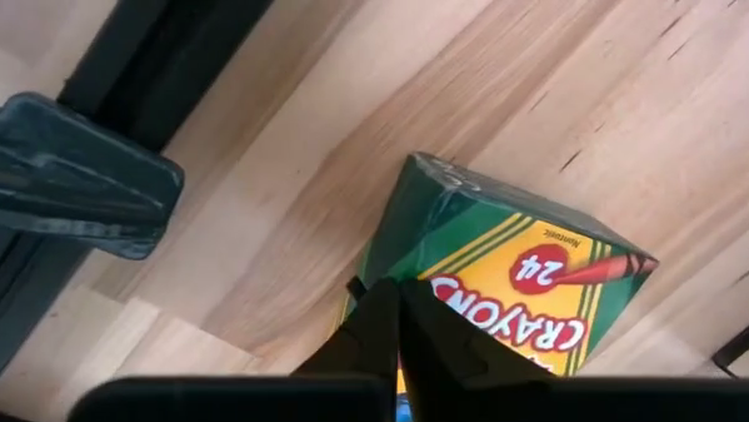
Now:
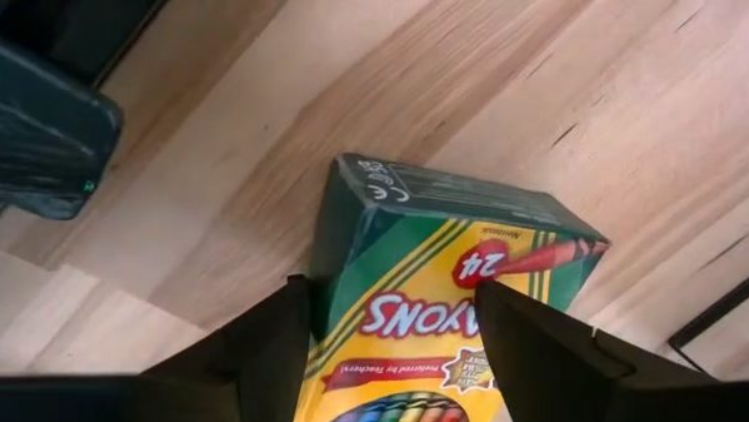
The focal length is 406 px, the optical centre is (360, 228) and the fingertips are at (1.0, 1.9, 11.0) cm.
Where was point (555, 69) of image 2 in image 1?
[554, 103]
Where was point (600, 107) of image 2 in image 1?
[602, 133]
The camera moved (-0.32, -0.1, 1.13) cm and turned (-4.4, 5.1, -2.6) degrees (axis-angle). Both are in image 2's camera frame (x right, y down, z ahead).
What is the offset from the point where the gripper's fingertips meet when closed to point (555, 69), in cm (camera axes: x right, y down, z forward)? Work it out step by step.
In image 1: (554, 103)
Lens distortion: small
With the camera's turn undone = (554, 103) rotated by (4.4, -5.1, 2.6) degrees = (522, 82)
Disparity in x = 522 - 555 = -33 px
Pixels from centre = 522 - 360 = 162 px
Depth = (focal length · move right - pixels from centre · move ahead) / disparity = (406 · (-0.32) - 162 · 1.13) / (-33) = (-129.92 - 183.06) / (-33) = -312.98 / (-33) = 9.5 cm
Right of the camera = (x - centre x) · depth / focal length = (555 - 360) · 9.5 / 406 = 4.6 cm
Down from the camera = (y - centre y) · depth / focal length = (69 - 228) · 9.5 / 406 = -3.7 cm
Offset = (right, down, depth) - fingertips = (4.6, -3.7, 9.5) - (1.0, 1.9, 11.0) = (3.6, -5.6, -1.5) cm
Between the fingers? no
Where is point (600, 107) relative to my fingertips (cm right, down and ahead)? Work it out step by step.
In image 1: (602, 133)
Lens distortion: small
With the camera's turn undone = (602, 133) rotated by (4.4, -5.1, 2.6) degrees = (564, 115)
Disparity in x = 564 - 600 = -36 px
Pixels from centre = 564 - 360 = 204 px
Depth = (focal length · move right - pixels from centre · move ahead) / disparity = (406 · (-0.32) - 204 · 1.13) / (-36) = (-129.92 - 230.52) / (-36) = -360.44 / (-36) = 10.0 cm
Right of the camera = (x - centre x) · depth / focal length = (600 - 360) · 10.0 / 406 = 5.9 cm
Down from the camera = (y - centre y) · depth / focal length = (107 - 228) · 10.0 / 406 = -3.0 cm
Offset = (right, down, depth) - fingertips = (5.9, -3.0, 10.0) - (1.0, 1.9, 11.0) = (4.9, -4.9, -1.0) cm
Between the fingers? no
